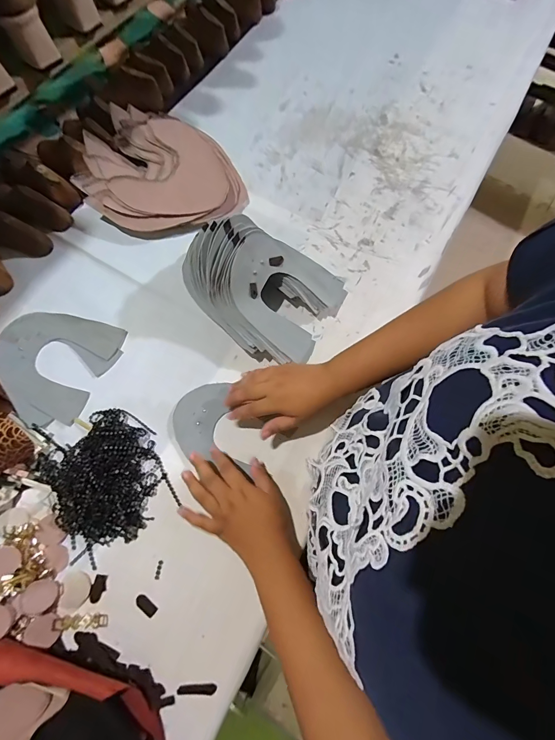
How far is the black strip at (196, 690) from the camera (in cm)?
37.4
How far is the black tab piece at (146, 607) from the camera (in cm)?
40.0
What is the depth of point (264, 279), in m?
0.41
